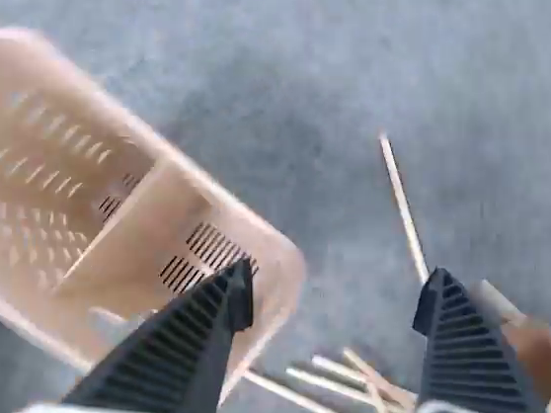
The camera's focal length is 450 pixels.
[INFO] the spot at (461, 388) distance to camera (cm): 8.6
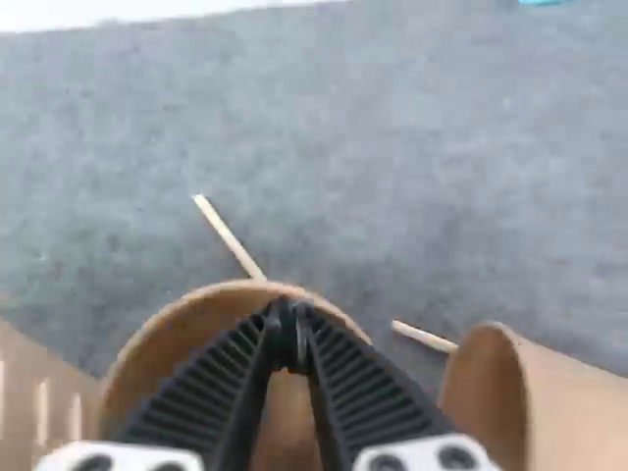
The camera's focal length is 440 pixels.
[INFO] the spot at (317, 268) distance to camera (cm): 22.3
